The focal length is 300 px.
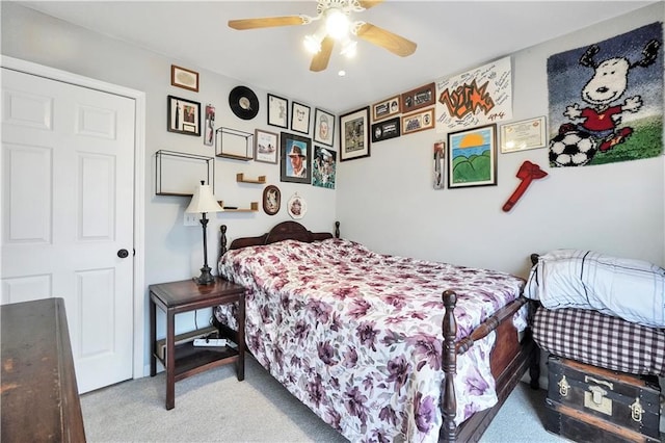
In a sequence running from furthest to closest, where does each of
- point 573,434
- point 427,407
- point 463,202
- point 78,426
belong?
1. point 463,202
2. point 573,434
3. point 427,407
4. point 78,426

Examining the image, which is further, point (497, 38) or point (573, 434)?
point (497, 38)

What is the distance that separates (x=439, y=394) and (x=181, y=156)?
2538mm

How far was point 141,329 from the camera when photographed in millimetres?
2357

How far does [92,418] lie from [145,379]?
0.47 m

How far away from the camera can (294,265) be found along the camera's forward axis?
2572 millimetres

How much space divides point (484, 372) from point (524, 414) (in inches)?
38.5

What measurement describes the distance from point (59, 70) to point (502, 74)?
3.30 metres

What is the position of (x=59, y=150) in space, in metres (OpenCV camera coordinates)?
(-1.85, -0.48, 2.01)

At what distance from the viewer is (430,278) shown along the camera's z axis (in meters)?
2.20

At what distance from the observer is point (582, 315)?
174 centimetres

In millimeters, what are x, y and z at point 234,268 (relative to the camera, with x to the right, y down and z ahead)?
(-852, 410, 2572)

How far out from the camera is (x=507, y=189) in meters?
2.47

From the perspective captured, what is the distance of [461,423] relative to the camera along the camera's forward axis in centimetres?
129

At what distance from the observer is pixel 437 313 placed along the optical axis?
4.71 ft

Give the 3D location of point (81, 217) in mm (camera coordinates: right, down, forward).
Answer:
(-1781, -26, 2104)

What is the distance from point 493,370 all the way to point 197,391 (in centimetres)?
198

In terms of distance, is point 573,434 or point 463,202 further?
point 463,202

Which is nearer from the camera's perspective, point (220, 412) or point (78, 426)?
point (78, 426)

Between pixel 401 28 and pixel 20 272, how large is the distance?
3.03 m

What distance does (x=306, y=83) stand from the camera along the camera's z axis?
3.02 meters

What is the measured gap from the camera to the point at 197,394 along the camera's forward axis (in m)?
2.13

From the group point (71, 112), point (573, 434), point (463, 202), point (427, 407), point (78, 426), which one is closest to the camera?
point (78, 426)
